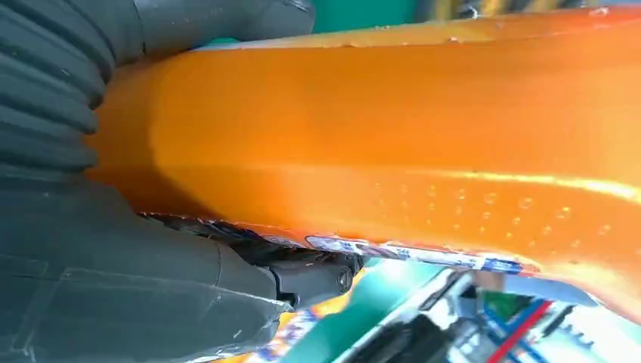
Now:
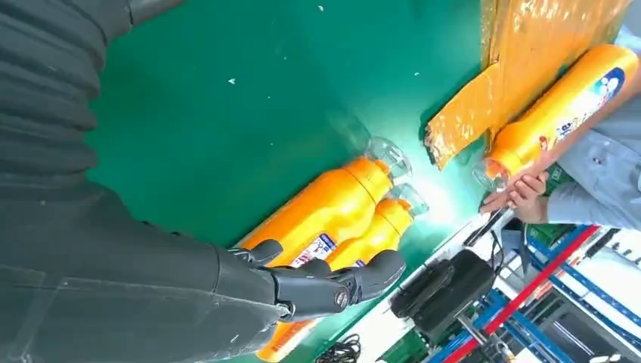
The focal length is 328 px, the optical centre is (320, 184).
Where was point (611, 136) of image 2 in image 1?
hidden
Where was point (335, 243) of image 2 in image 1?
hidden
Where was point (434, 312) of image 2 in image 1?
out of view
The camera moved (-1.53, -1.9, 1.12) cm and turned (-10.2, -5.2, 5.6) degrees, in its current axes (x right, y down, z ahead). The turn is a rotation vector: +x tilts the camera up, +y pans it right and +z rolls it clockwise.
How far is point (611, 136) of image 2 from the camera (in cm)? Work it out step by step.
Match in image 1: hidden, so can't triangulate
Estimated depth ≈ 69.0 cm
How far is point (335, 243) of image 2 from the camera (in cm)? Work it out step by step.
Match in image 1: hidden, so can't triangulate
Estimated depth ≈ 34.5 cm
